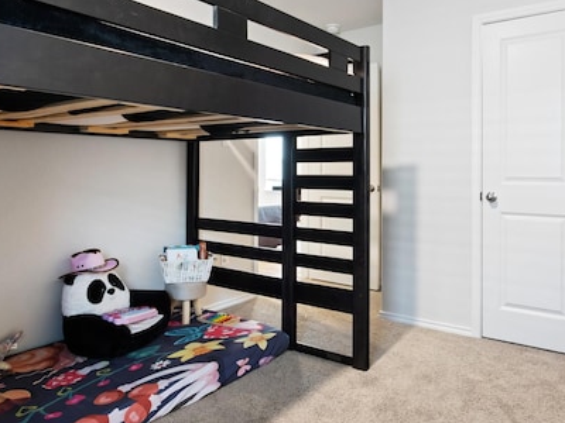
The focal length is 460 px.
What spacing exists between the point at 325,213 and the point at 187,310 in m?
0.98

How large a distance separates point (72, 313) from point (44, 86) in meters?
1.69

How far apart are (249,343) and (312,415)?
61 cm

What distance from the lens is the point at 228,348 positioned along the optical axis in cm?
230

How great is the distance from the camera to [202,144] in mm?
3171

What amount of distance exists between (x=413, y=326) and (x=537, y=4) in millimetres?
2054

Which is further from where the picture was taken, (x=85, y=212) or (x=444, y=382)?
(x=85, y=212)

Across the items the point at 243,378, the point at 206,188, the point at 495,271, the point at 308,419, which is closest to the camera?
the point at 308,419

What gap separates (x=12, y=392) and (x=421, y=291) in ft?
7.23

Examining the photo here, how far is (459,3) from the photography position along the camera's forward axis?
8.69ft

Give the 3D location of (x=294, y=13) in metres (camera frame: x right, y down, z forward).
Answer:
(0.10, -1.58, 3.55)

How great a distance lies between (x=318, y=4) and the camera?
10.9 ft

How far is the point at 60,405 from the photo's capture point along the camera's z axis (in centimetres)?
184

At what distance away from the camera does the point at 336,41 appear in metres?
1.96

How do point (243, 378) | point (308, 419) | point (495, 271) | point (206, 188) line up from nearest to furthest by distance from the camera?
point (308, 419) → point (243, 378) → point (495, 271) → point (206, 188)

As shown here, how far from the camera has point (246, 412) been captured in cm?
191

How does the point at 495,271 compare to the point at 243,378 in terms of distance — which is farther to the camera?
the point at 495,271

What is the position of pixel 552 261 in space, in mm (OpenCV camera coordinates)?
(1499, 277, 2437)

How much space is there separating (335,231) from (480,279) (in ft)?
3.28

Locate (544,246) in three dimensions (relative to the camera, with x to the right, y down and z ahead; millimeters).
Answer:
(1465, 193, 2458)

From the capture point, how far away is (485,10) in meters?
2.55

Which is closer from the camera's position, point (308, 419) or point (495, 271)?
point (308, 419)

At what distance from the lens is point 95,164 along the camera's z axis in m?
2.66
